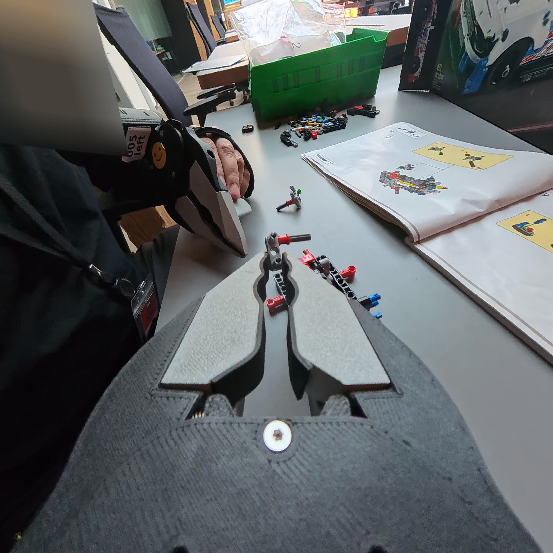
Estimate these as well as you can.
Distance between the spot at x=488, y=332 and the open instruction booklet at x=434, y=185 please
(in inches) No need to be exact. 7 inches.
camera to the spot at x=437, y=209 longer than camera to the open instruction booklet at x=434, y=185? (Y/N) N.
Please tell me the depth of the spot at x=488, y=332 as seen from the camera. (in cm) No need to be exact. 17 centimetres.
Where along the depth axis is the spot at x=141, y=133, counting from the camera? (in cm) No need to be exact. 23 centimetres.
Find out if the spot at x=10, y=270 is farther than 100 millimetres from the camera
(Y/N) Y.
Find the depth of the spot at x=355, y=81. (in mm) 507 millimetres.
